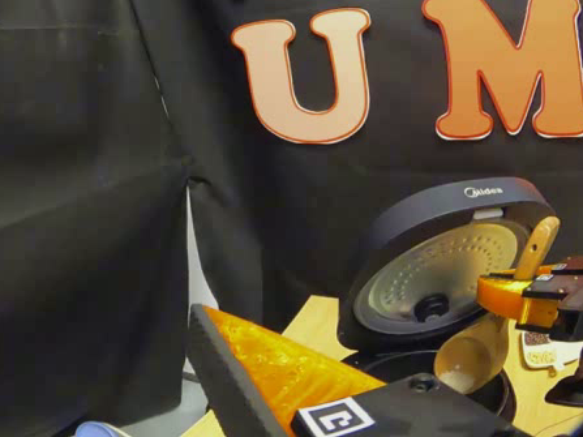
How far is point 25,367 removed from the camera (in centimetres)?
64.7

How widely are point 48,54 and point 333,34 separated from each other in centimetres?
59.3

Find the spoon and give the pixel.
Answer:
(475, 358)

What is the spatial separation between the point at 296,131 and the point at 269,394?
0.889 meters

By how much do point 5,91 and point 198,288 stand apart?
0.889 m

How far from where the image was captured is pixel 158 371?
1202mm

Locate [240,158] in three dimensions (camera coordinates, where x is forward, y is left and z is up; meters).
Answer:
(1.091, 0.135, 0.178)

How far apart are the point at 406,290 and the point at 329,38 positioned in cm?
62.2

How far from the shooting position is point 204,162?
43.07 inches

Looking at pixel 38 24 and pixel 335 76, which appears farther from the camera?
pixel 335 76

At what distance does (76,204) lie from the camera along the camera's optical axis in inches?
27.58

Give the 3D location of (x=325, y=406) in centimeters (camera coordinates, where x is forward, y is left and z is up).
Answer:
(9.8, -1.5, -5.3)

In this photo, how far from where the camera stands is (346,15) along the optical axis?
2.550 feet

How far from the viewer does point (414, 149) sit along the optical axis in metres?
0.843

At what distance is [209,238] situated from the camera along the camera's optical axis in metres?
1.177

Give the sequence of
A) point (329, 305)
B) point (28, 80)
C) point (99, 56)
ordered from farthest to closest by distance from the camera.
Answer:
1. point (329, 305)
2. point (99, 56)
3. point (28, 80)

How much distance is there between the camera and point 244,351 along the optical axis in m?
0.132

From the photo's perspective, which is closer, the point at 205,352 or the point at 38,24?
the point at 205,352
